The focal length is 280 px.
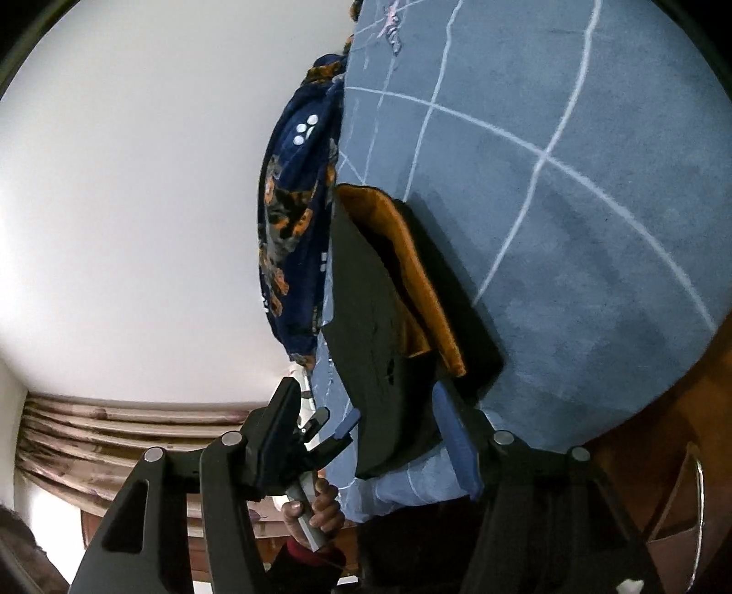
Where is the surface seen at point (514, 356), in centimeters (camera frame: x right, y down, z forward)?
(7.6, 2.3, 12.7)

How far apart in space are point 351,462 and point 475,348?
43.5 cm

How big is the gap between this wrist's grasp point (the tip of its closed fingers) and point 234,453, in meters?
0.072

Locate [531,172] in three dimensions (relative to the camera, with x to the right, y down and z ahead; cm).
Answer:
(7.9, -6.6, 10.4)

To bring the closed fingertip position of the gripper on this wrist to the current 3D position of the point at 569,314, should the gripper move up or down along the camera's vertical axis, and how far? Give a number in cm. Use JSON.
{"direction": "up", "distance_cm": 3.5}

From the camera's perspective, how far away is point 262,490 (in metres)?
0.064

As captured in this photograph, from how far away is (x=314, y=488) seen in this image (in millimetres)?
324

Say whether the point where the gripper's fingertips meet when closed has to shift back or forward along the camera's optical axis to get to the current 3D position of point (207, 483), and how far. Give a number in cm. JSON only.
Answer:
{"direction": "back", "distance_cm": 7.4}

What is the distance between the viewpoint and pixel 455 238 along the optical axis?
17.2cm

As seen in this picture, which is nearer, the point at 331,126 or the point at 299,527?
the point at 299,527

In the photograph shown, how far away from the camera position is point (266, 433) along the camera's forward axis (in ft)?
0.263

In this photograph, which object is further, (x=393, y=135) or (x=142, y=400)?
(x=142, y=400)

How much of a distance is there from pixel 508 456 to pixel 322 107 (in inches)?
23.86

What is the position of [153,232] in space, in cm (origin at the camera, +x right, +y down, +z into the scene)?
(-61.4, -22.9, 62.8)

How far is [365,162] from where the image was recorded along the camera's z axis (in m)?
0.330

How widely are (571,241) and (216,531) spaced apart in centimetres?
14.9

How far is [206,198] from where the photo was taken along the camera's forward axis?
61.7 centimetres

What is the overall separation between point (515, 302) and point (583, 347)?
0.045 meters

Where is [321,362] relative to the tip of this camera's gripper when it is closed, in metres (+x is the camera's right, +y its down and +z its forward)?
(-0.119, 0.105, 0.628)

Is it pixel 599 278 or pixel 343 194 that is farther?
pixel 343 194

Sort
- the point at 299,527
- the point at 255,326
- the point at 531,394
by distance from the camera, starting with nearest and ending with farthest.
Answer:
the point at 531,394
the point at 299,527
the point at 255,326

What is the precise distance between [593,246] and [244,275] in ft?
2.913

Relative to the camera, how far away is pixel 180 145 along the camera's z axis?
0.492 metres

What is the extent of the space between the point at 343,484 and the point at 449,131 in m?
0.696

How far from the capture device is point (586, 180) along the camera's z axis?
7.7 centimetres

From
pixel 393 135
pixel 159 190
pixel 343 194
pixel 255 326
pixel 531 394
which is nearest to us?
pixel 531 394

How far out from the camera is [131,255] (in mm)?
647
